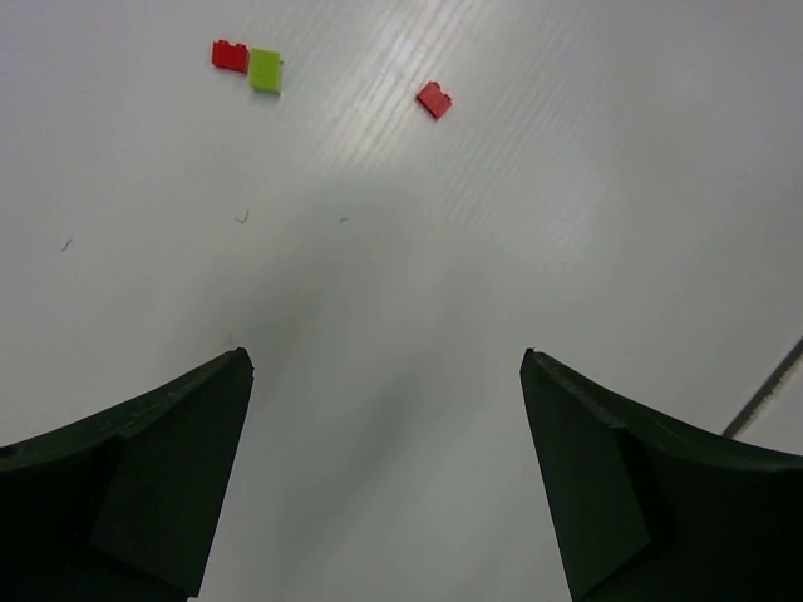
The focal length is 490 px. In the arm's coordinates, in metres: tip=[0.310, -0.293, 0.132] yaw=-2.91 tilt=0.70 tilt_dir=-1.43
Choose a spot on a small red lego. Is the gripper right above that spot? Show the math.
Small red lego: pixel (227, 55)
Spot straight below the gripper: (375, 296)
Offset right in the image ≈ -0.069 m
Offset up in the image ≈ 0.118 m
Image right, in the arm's axes = (cos(yaw), sin(yaw)) = (cos(-2.91), sin(-2.91)) = (-0.973, -0.230)
Image up, in the arm's axes = (-sin(yaw), cos(yaw)) = (0.230, -0.973)
Move = offset right × image right + offset up × image up = -0.069 × (-0.973, -0.230) + 0.118 × (0.230, -0.973) = (0.094, -0.099) m
Goal = tip + move = (0.310, -0.293) + (0.094, -0.099) = (0.404, -0.392) m
Length of the move = √(0.094² + (-0.099)²) = 0.137 m
Lined up (within 0.02 m)? 0.137 ≥ 0.02, so no
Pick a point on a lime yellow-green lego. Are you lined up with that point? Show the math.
Lime yellow-green lego: pixel (266, 63)
Spot straight below the gripper: (375, 296)
Offset right in the image ≈ -0.049 m
Offset up in the image ≈ 0.113 m
Image right, in the arm's axes = (cos(yaw), sin(yaw)) = (cos(-2.91), sin(-2.91)) = (-0.973, -0.230)
Image up, in the arm's axes = (-sin(yaw), cos(yaw)) = (0.230, -0.973)
Move = offset right × image right + offset up × image up = -0.049 × (-0.973, -0.230) + 0.113 × (0.230, -0.973) = (0.074, -0.099) m
Goal = tip + move = (0.310, -0.293) + (0.074, -0.099) = (0.384, -0.392) m
Length of the move = √(0.074² + (-0.099)²) = 0.124 m
Lined up (within 0.02 m)? 0.124 ≥ 0.02, so no
